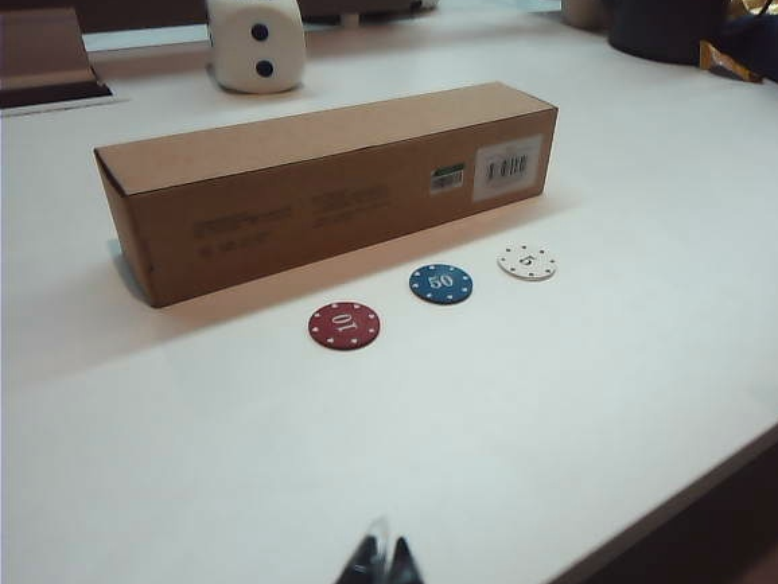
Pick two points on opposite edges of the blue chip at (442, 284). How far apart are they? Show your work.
Real size ≈ 3.9 cm
Edge pixels: (409, 284), (473, 284)
Apparent size = 473 − 409 = 64 px
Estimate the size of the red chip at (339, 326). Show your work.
Real size ≈ 3.8 cm
Edge pixels: (308, 326), (380, 326)
Apparent size = 380 − 308 = 72 px
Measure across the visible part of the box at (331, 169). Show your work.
Real size ≈ 9.0 cm
Edge pixels: (322, 112), (345, 252)
Apparent size = √((345 − 322)² + (252 − 112)²) = 142 px
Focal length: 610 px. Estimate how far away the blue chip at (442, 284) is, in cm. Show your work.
Distance = focal length × real size ÷ apparent size = 610 × 3.9 ÷ 64 = 37.2 cm
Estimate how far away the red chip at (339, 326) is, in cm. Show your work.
Distance = focal length × real size ÷ apparent size = 610 × 3.8 ÷ 72 = 32.2 cm
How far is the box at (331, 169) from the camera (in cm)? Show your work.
Distance = focal length × real size ÷ apparent size = 610 × 9.0 ÷ 142 = 38.7 cm
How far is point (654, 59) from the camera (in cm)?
79.7
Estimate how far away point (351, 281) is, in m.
0.368
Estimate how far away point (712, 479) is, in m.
0.280
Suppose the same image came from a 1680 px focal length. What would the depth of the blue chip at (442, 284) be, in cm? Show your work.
Distance = focal length × real size ÷ apparent size = 1680 × 3.9 ÷ 64 = 102.4 cm
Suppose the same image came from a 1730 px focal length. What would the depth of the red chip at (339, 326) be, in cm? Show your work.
Distance = focal length × real size ÷ apparent size = 1730 × 3.8 ÷ 72 = 91.3 cm
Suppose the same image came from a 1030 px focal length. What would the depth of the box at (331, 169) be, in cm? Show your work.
Distance = focal length × real size ÷ apparent size = 1030 × 9.0 ÷ 142 = 65.3 cm
